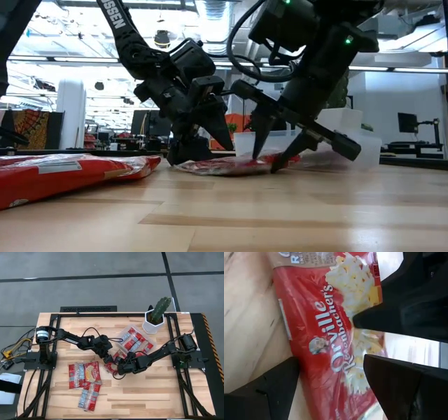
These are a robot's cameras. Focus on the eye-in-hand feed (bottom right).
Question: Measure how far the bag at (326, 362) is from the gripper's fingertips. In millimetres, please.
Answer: 15 millimetres.

